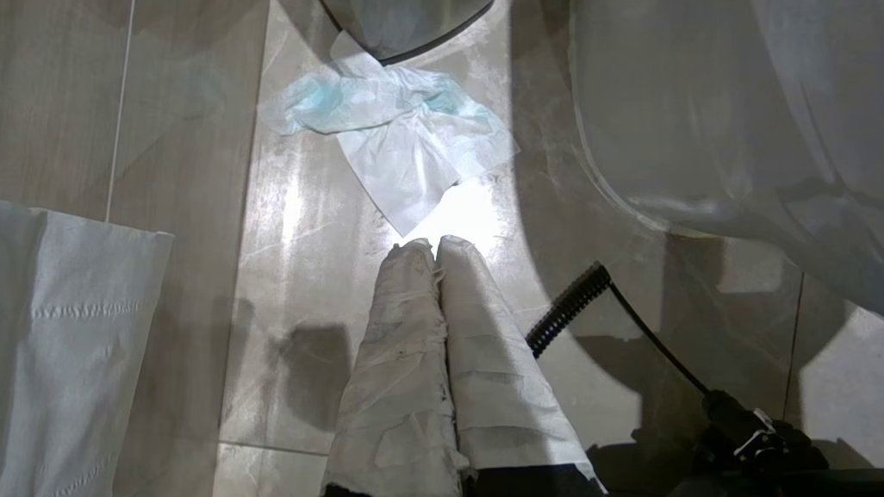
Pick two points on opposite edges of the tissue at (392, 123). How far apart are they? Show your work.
Physical size ≈ 13.9 cm
Endpoints: (354, 171), (435, 72)
Size in the image = √((435 − 354)² + (171 − 72)²) = 128 px
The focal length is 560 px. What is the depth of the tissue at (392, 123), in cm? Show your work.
Depth = focal length × physical size / size in the image = 560 × 13.9 / 128 = 60.8 cm
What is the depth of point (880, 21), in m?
0.195
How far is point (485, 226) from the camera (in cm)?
61.3
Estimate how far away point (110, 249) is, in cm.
15.8
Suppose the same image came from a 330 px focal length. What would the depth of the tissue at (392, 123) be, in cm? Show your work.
Depth = focal length × physical size / size in the image = 330 × 13.9 / 128 = 35.8 cm
